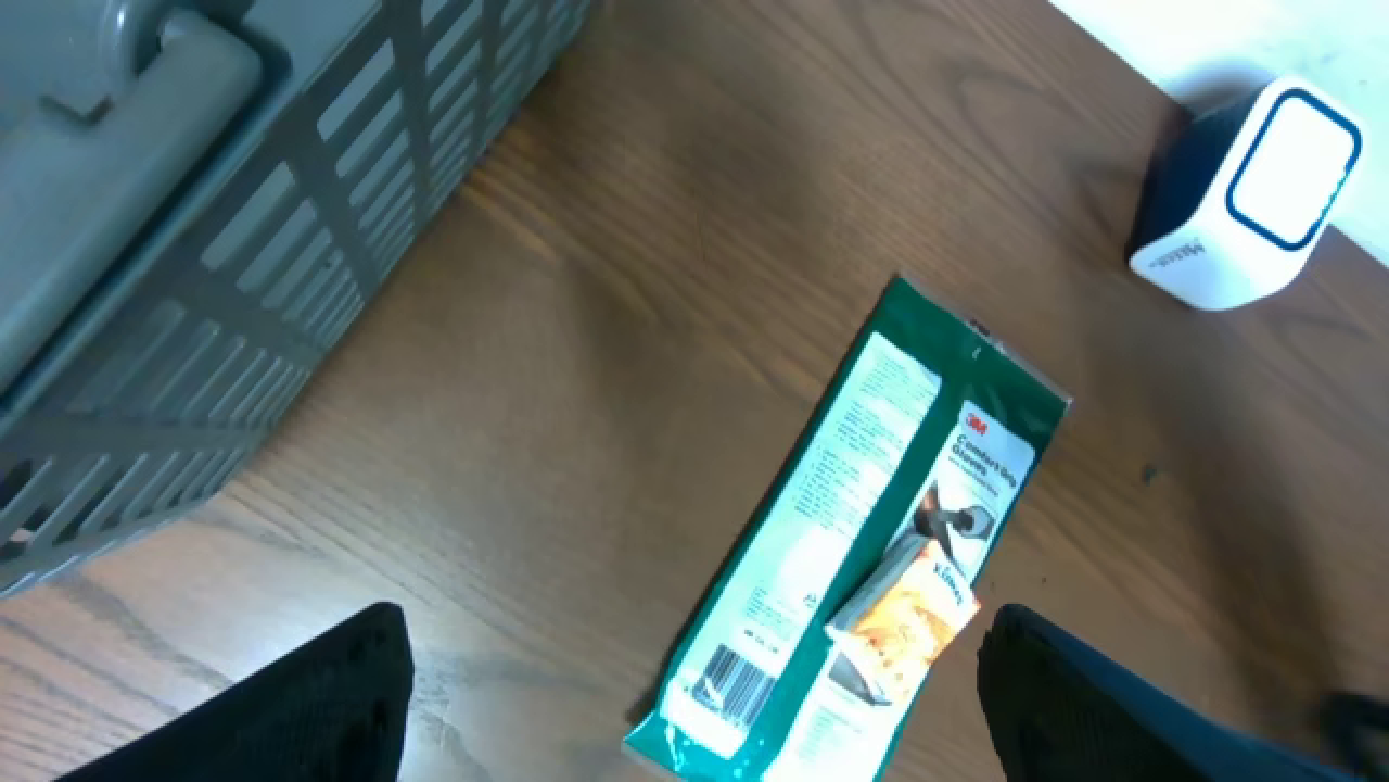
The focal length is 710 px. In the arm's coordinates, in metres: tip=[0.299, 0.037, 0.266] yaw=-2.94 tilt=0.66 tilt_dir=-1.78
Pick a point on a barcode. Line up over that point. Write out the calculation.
Barcode: at (734, 685)
Where the gripper would land: (533, 533)
Error right in the picture ≈ 0.103 m
Error up in the picture ≈ -0.076 m
Picture right, in the arm's axes = (cos(yaw), sin(yaw)) = (cos(-2.94), sin(-2.94)) = (-0.980, -0.200)
Picture up, in the arm's axes = (-sin(yaw), cos(yaw)) = (0.200, -0.980)
Move = error right · picture right + error up · picture up = 0.103 · (-0.980, -0.200) + (-0.076) · (0.200, -0.980) = (-0.116, 0.054) m
Target = tip + move = (0.299, 0.037) + (-0.116, 0.054) = (0.183, 0.091) m
Length of the move = √((-0.116)² + 0.054²) = 0.128 m
Already lined up (within 0.02 m)? 0.128 ≥ 0.02, so no
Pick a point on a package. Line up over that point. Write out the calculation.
Package: at (908, 465)
Where the gripper would land: (533, 533)
Error right in the picture ≈ 0.207 m
Error up in the picture ≈ 0.037 m
Picture right, in the arm's axes = (cos(yaw), sin(yaw)) = (cos(-2.94), sin(-2.94)) = (-0.980, -0.200)
Picture up, in the arm's axes = (-sin(yaw), cos(yaw)) = (0.200, -0.980)
Move = error right · picture right + error up · picture up = 0.207 · (-0.980, -0.200) + 0.037 · (0.200, -0.980) = (-0.195, -0.078) m
Target = tip + move = (0.299, 0.037) + (-0.195, -0.078) = (0.104, -0.041) m
Length of the move = √((-0.195)² + (-0.078)²) = 0.210 m
Already lined up (within 0.02 m)? 0.210 ≥ 0.02, so no
